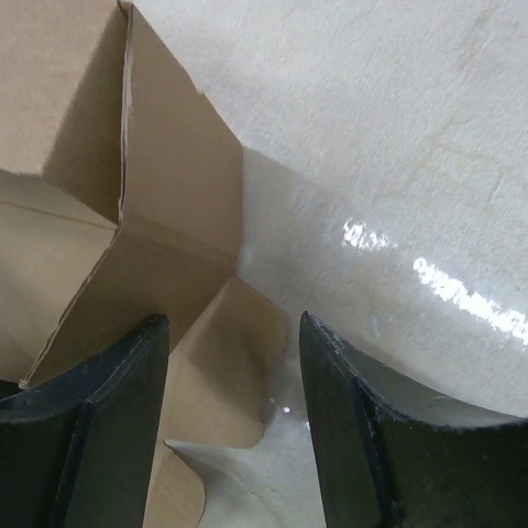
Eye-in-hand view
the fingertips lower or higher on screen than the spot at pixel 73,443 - higher
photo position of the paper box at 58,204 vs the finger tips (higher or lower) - higher
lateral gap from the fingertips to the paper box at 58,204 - left: 88 millimetres
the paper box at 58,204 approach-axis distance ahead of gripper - 84 millimetres
